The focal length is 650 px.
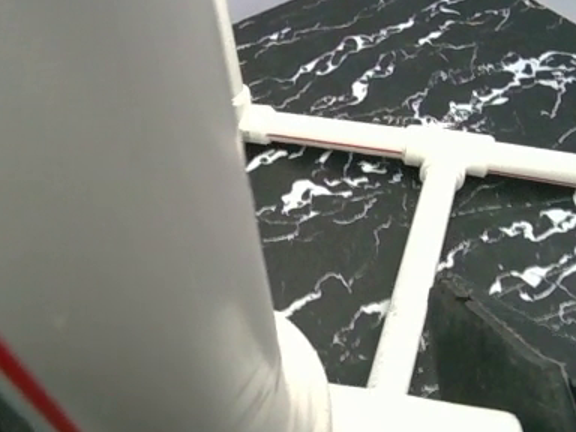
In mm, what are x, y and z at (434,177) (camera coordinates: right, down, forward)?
(114, -30, 514)

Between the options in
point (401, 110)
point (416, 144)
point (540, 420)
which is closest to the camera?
point (540, 420)

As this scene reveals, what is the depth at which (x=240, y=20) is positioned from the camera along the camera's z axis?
717mm

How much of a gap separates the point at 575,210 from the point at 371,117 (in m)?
0.190

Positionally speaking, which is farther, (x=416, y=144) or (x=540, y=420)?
(x=416, y=144)

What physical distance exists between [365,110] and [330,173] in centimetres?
8.5

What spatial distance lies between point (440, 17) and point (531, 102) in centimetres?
15.7

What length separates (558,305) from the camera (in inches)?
17.68

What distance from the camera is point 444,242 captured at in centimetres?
49.3

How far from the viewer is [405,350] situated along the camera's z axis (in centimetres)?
42.0

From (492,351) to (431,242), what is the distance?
376 millimetres

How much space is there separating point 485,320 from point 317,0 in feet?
2.186

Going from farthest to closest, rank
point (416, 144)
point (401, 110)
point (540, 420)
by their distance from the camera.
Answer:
point (401, 110) > point (416, 144) > point (540, 420)

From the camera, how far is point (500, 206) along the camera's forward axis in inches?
20.13

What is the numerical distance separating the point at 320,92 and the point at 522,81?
18.8 cm

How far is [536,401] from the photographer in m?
0.090

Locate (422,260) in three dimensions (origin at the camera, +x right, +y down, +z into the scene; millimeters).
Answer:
(95, 31, 464)

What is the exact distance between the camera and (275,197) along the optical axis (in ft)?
1.759

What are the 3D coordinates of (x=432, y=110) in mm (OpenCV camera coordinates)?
(130, -96, 589)

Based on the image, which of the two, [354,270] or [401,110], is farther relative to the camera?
[401,110]

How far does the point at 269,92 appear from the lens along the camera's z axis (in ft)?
2.057

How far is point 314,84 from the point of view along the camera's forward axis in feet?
2.059
